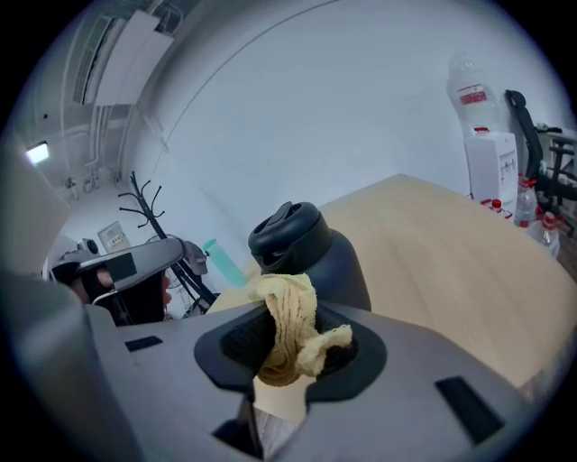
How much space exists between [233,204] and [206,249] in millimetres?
832

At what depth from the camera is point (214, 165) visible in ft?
3.552

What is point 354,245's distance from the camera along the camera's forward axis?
1.340 feet

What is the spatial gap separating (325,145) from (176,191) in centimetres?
175.3

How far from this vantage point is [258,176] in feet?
3.391

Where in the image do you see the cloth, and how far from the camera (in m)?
(287, 320), 0.096 m

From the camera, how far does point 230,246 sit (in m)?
1.505

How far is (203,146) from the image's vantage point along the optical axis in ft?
3.346

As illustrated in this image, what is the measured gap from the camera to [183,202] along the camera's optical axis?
1.418 metres

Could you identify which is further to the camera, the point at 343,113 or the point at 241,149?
the point at 241,149

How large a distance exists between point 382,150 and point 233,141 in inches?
43.54

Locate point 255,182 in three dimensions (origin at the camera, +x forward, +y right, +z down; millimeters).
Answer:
(1065, -287, -398)

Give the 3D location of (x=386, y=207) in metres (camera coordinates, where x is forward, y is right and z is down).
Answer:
(0.495, 0.396, -0.100)

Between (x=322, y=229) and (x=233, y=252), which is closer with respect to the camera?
(x=322, y=229)

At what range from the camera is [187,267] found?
2.976 ft

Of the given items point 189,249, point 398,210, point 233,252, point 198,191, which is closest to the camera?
point 398,210

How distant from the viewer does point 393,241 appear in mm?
325

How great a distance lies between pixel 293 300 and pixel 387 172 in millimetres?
1031
